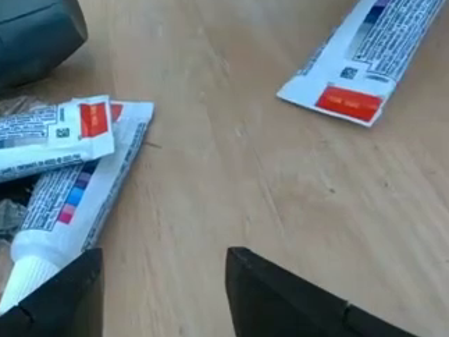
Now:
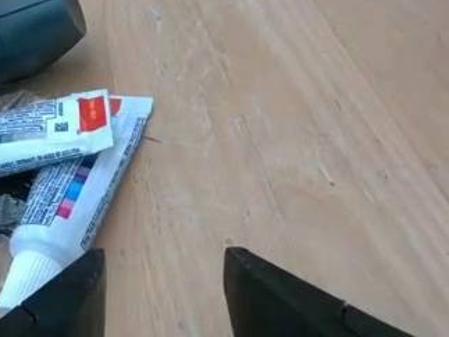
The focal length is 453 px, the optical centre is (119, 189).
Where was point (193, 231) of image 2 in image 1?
[194, 237]
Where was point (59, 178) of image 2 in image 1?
[60, 184]
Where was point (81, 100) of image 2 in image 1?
[82, 106]
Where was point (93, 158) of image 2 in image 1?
[94, 163]
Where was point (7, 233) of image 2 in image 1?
[8, 238]
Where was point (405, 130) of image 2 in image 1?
[404, 137]
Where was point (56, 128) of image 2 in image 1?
[57, 134]
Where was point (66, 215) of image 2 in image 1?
[67, 220]
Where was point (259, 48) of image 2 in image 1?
[259, 54]
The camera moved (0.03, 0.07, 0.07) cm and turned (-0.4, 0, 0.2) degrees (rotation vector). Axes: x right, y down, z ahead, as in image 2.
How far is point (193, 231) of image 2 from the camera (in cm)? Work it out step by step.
Match in image 1: (194, 237)
Lens distortion: small
Without the rotation = (194, 237) rotated by (0.4, 0, -0.2) degrees = (194, 234)
Parallax in y = 234 - 231 = 3 px, too small to triangulate
Depth ≈ 14.9 cm
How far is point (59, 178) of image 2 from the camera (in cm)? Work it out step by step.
Match in image 1: (60, 184)
Lens distortion: small
Without the rotation = (60, 184) rotated by (0.4, 0, -0.2) degrees = (60, 181)
Parallax in y = 181 - 178 = 3 px, too small to triangulate
Depth ≈ 15.3 cm
